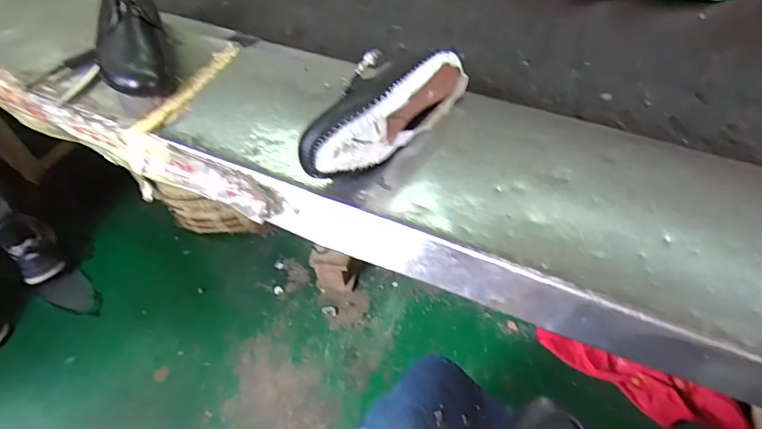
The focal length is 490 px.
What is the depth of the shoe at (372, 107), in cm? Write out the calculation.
Edge pixels: (302, 168), (459, 55)
Physical size across the view ≈ 20.5 cm
Size in pixels = √((459 − 302)² + (168 − 55)²) = 193 px
Depth = focal length × physical size ÷ size in pixels = 490 × 20.5 ÷ 193 = 52.0 cm
